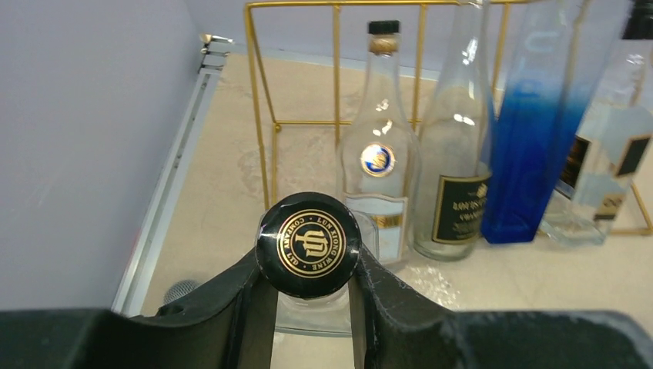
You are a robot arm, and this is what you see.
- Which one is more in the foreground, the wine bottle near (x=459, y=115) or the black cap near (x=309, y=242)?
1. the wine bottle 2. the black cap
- 2. the black cap
